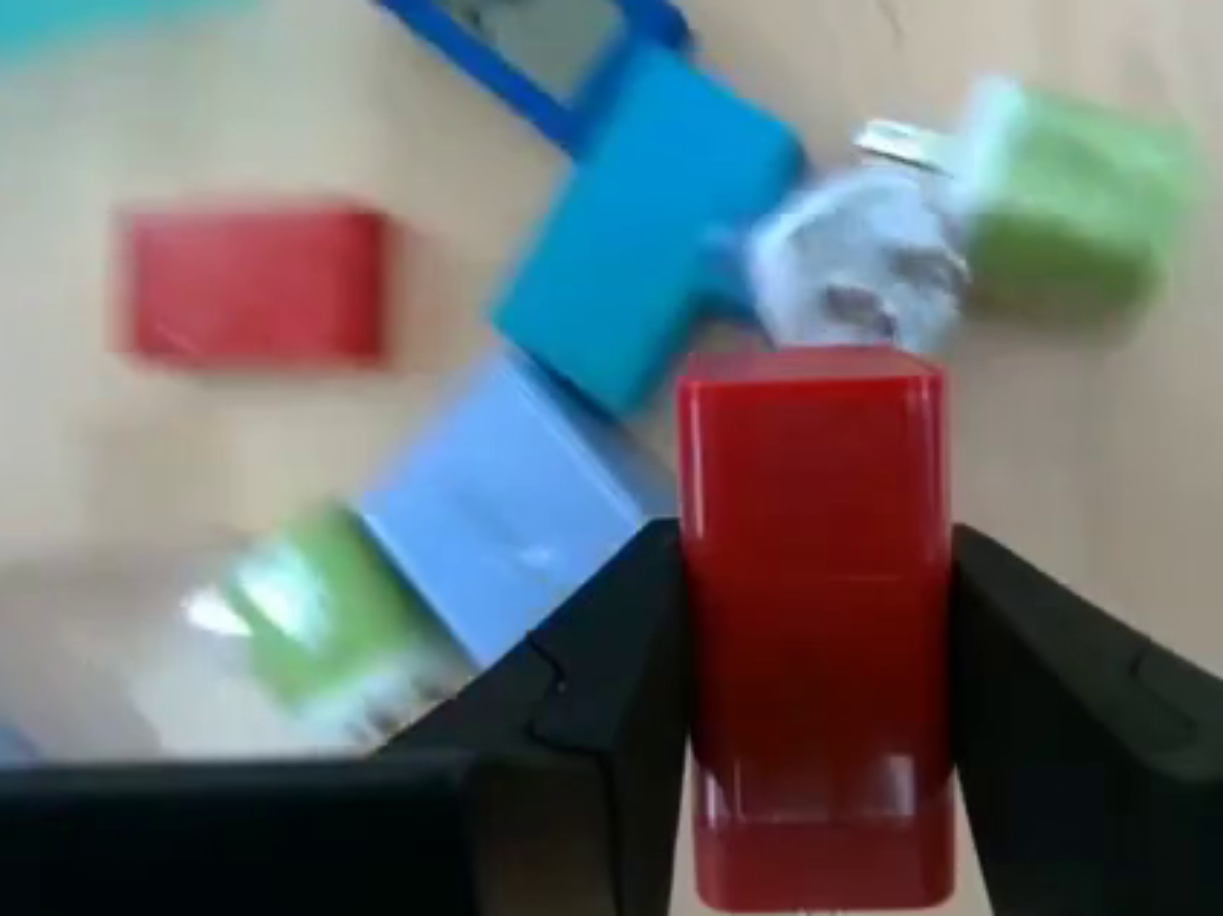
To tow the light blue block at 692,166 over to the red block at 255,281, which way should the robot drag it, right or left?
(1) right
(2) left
(2)
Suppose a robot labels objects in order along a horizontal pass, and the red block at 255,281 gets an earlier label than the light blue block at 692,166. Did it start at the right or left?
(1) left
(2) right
(1)
